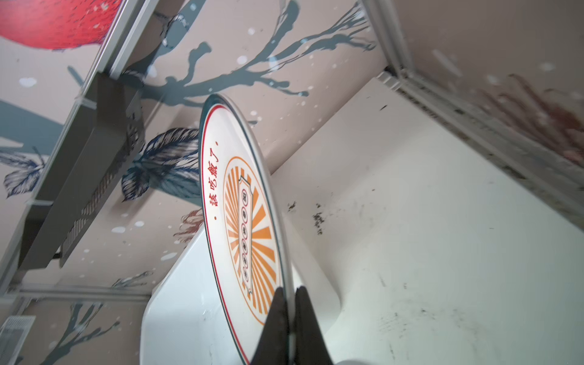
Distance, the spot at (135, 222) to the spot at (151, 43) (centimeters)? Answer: 49.8 centimeters
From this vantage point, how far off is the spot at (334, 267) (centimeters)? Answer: 38.6 centimeters
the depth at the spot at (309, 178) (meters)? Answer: 0.512 meters
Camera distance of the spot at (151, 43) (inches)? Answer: 14.3 inches
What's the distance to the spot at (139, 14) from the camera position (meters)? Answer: 0.300 meters
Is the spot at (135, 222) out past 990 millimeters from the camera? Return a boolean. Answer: false
